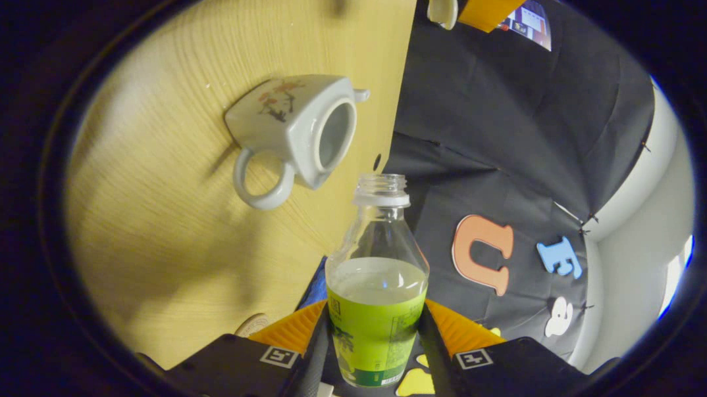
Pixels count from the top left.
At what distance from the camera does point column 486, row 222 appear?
About 70.4 cm.
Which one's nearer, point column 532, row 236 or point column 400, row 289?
It looks like point column 400, row 289 is nearer.
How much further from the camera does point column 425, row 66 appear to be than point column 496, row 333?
Looks like 26.0 cm.
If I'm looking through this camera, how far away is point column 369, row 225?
Its depth is about 10.9 cm.
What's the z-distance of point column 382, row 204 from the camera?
Approximately 10.7 cm.
